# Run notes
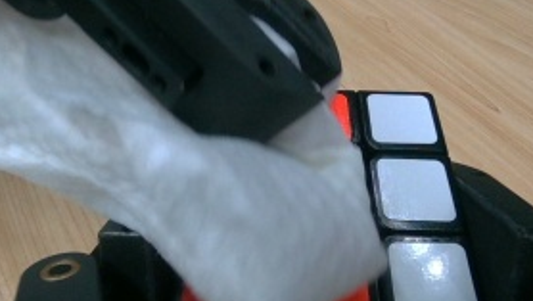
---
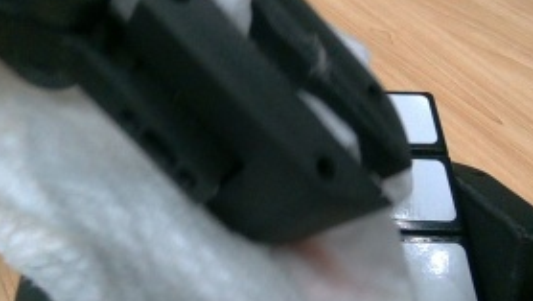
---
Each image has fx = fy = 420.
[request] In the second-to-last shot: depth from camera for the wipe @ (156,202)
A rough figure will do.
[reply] ~7 cm
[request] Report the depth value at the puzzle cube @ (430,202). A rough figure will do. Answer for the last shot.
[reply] ~9 cm
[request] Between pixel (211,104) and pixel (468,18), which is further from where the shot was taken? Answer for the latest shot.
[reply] Pixel (468,18)
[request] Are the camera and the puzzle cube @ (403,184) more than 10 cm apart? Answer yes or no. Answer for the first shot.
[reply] No
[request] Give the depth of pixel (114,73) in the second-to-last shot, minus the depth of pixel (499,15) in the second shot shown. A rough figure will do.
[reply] -26 cm
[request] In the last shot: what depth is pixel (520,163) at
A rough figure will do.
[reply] ~22 cm
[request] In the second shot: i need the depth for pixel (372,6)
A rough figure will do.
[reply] ~33 cm
